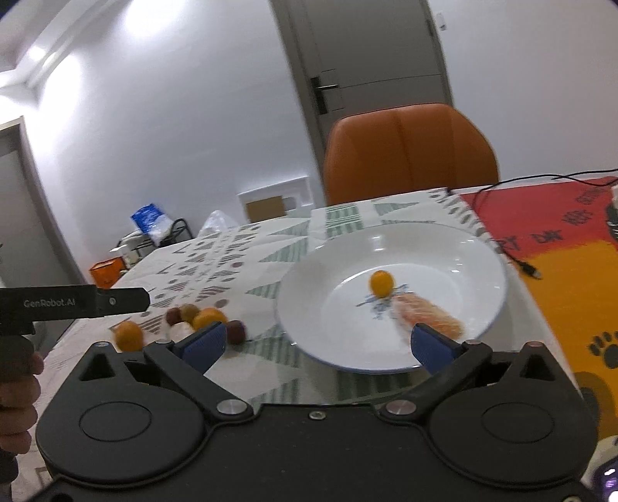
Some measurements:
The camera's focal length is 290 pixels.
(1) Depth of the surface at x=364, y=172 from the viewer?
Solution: Around 714 mm.
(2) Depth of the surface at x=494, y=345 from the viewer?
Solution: Around 189 mm.
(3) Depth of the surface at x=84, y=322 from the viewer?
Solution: Around 389 mm.
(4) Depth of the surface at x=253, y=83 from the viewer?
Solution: Around 1462 mm.
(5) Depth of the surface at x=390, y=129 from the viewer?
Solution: Around 726 mm.
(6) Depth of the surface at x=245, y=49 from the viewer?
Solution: Around 1356 mm.
